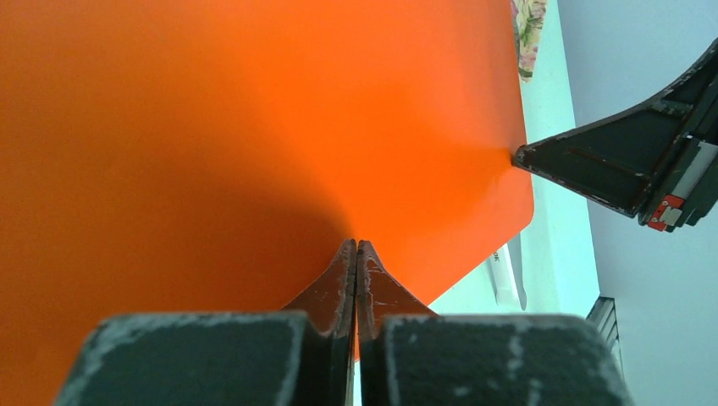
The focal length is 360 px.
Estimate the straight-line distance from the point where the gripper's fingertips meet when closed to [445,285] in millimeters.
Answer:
73

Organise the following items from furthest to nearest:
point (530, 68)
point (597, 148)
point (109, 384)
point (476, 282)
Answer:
point (530, 68) > point (476, 282) > point (597, 148) > point (109, 384)

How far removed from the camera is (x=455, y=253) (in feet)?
0.672

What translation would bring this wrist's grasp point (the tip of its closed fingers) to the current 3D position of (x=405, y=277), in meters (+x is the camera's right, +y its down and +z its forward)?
(0.023, 0.017, 0.024)

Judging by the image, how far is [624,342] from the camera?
677 millimetres

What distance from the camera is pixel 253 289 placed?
12.1 centimetres

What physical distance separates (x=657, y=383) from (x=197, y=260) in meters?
0.866

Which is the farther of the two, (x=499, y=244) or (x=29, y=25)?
(x=499, y=244)

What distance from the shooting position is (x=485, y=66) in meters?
0.229

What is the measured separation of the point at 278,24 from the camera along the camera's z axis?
0.414ft

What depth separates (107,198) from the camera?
0.094m

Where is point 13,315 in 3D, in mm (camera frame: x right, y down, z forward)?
(-79, 25, 83)

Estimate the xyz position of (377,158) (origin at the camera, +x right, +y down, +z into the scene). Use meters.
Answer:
(0.007, -0.020, 0.159)

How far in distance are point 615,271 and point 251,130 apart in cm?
74.8

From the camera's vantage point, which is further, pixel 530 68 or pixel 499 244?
pixel 530 68

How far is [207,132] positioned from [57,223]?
0.145 ft

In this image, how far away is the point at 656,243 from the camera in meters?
0.601

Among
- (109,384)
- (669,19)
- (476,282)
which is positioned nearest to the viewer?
(109,384)

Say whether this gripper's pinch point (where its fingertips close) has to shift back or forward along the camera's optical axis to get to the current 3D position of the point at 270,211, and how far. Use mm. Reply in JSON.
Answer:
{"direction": "back", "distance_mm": 25}

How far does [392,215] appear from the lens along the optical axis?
0.167m

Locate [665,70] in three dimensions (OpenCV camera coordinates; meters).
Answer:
(0.453, -0.199, 0.537)

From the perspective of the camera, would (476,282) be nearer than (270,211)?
No

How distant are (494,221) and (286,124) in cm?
16.1

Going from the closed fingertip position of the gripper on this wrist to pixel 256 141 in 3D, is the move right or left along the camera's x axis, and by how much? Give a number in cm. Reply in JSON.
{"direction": "left", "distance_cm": 3.3}

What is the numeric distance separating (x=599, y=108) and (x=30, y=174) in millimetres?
722

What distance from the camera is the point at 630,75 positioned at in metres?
0.565
